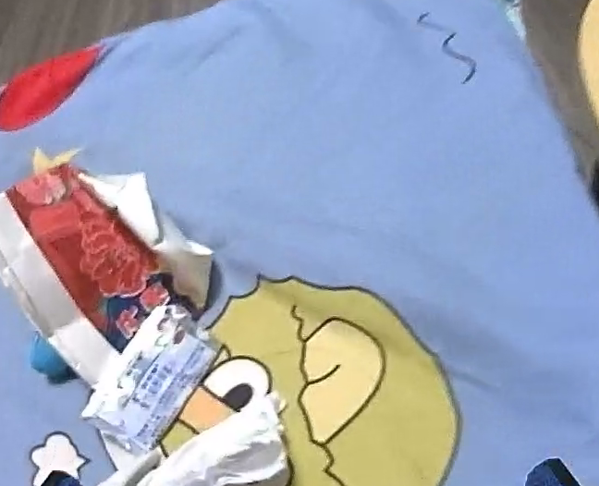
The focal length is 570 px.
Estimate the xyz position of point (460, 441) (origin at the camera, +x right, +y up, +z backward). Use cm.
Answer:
(5.6, -6.8, -18.2)

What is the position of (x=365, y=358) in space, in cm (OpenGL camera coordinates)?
(2.5, -4.3, -20.8)

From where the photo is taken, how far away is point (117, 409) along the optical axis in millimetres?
207

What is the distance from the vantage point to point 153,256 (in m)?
0.23

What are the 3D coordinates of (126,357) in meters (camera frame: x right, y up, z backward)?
(-0.069, -0.044, -0.216)

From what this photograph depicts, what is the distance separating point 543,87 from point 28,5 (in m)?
1.06

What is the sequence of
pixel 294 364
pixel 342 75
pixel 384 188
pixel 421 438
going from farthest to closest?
pixel 342 75 → pixel 384 188 → pixel 294 364 → pixel 421 438

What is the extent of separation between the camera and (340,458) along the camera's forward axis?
7.52 inches

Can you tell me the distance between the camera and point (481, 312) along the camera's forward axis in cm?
20.1

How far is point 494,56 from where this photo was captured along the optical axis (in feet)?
0.87

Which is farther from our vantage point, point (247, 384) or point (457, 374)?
point (247, 384)

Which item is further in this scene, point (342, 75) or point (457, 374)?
point (342, 75)

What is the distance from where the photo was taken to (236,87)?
0.990ft

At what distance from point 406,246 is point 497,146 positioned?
0.213 ft

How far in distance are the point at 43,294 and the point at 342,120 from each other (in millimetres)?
155

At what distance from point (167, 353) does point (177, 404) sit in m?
0.02

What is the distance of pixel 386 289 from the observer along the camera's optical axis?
21.5cm

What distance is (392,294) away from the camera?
0.701ft

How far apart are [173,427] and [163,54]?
0.745 ft

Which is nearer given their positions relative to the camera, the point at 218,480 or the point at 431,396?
the point at 218,480

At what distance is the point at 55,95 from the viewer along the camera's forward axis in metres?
0.34

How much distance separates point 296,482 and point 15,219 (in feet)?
0.47

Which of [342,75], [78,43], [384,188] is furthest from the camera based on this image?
[78,43]
